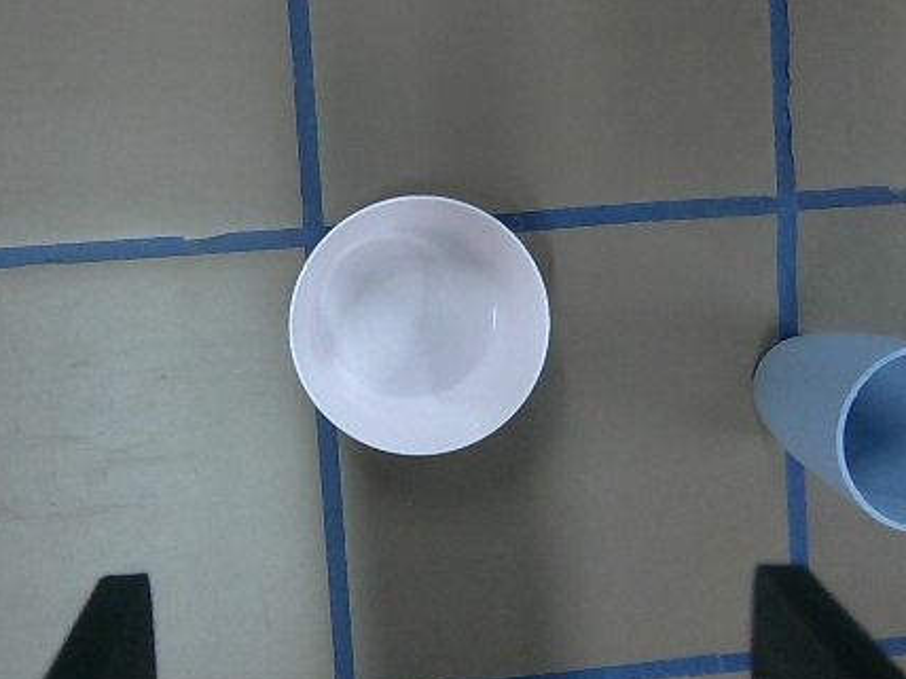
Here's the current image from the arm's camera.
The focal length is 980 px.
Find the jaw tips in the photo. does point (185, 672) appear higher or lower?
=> Lower.
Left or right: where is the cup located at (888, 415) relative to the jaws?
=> Right.
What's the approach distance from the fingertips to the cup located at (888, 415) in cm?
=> Roughly 31.2 centimetres.
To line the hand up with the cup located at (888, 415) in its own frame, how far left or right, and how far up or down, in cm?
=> 24.0 centimetres right, 6.3 centimetres down.
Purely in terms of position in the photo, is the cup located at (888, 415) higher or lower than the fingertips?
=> Higher.
